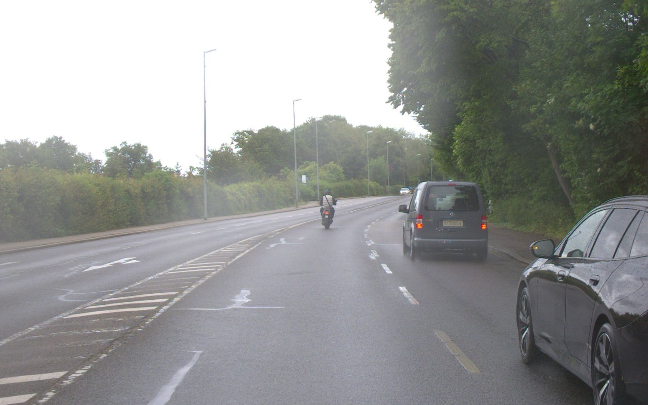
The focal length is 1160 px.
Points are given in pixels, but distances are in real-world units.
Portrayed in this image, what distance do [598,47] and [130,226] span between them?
3226 centimetres

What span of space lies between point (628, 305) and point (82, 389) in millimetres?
4530

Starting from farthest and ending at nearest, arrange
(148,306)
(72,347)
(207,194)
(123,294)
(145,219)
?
(207,194) → (145,219) → (123,294) → (148,306) → (72,347)

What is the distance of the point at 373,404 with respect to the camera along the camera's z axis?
847 cm

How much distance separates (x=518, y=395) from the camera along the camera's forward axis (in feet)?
28.7

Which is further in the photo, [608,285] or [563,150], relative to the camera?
[563,150]

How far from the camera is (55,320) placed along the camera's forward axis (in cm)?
1376

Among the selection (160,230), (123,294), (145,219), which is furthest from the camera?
(145,219)

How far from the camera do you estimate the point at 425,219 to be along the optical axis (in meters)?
25.6

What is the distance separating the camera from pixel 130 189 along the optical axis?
5598 cm

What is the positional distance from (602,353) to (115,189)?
47.8 meters

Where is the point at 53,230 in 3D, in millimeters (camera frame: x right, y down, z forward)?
(-10096, 1206, 43559)

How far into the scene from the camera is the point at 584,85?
27.1 meters

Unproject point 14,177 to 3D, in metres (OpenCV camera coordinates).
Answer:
(-11.15, -0.77, 42.00)

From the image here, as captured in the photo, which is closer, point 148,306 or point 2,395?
point 2,395

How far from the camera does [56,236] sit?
43.7 metres

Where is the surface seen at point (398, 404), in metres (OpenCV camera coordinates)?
(0.56, 1.51, 8.51)

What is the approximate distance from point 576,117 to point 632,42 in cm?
336

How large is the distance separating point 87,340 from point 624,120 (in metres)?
17.6

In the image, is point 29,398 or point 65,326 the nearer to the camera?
point 29,398

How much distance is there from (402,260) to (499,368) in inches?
629

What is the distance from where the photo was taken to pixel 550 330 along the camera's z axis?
9529 mm

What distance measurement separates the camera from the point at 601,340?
6.08m
